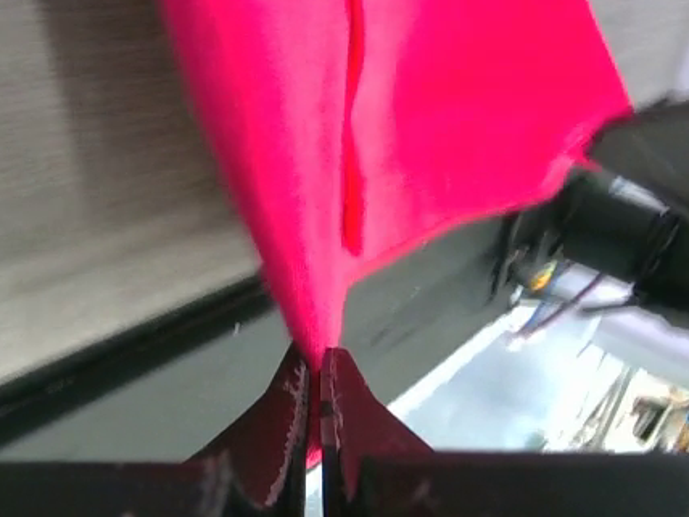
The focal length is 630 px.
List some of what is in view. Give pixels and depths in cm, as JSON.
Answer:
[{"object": "cloth", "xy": [380, 66], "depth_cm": 21.3}]

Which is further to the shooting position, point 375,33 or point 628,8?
point 628,8

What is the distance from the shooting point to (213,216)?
0.193 m

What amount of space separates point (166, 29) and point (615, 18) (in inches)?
13.82

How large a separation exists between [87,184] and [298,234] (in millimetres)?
56

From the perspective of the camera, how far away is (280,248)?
140 millimetres

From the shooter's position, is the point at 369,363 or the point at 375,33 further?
the point at 369,363

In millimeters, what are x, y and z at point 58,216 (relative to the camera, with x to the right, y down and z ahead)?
(-69, -10, 151)

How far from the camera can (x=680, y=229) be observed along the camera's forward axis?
394 millimetres

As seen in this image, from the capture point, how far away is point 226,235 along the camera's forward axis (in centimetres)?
20.1

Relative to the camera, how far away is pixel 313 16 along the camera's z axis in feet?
0.547

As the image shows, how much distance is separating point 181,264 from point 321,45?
75 millimetres

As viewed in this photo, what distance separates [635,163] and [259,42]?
155mm

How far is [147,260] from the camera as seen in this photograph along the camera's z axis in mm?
179

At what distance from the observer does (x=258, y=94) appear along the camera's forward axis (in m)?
0.138

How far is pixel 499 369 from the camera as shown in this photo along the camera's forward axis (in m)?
0.533

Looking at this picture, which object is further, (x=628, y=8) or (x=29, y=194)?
(x=628, y=8)

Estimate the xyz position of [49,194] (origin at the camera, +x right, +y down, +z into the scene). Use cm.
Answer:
(-6.9, -1.5, 14.7)
